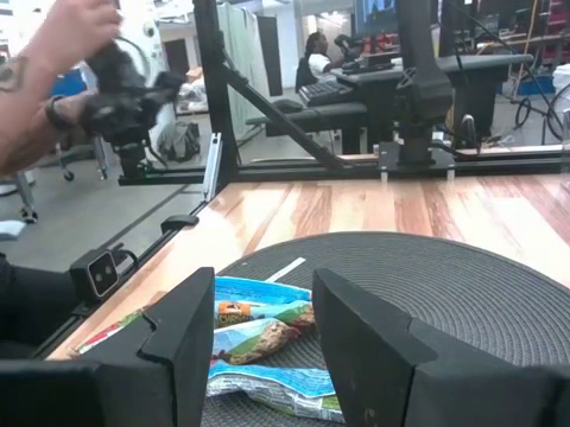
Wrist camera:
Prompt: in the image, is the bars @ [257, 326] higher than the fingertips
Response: No.

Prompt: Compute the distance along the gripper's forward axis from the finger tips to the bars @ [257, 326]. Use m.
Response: Around 0.170 m to go.

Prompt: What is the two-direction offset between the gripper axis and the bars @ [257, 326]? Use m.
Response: It's 0.013 m to the right and 0.142 m down in the gripper's frame.

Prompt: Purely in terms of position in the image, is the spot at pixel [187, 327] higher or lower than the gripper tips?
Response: The spot at pixel [187, 327] is lower in the image.

